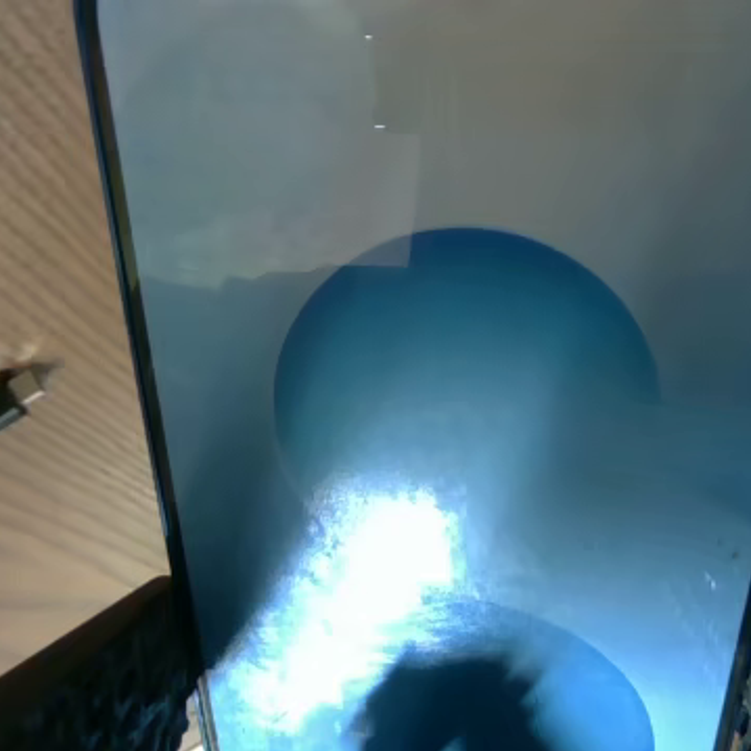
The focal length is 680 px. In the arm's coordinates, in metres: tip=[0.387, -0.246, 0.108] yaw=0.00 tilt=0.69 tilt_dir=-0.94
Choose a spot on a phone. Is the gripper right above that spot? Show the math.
Phone: at (482, 208)
Where the gripper would land: (464, 617)
Gap right in the picture ≈ 0.013 m
Gap up in the picture ≈ 0.050 m
Picture right, in the arm's axes = (cos(yaw), sin(yaw)) = (cos(0.00), sin(0.00)) = (1.000, 0.000)
Picture up, in the arm's axes = (-sin(yaw), cos(yaw)) = (0.000, 1.000)
Move = gap right × picture right + gap up × picture up = 0.013 × (1.000, 0.000) + 0.050 × (0.000, 1.000) = (0.013, 0.050) m
New position = tip + move = (0.387, -0.246) + (0.013, 0.050) = (0.400, -0.196) m
Length of the move = √(0.013² + 0.050²) = 0.052 m
Lined up (within 0.02 m)? 0.052 ≥ 0.02, so no
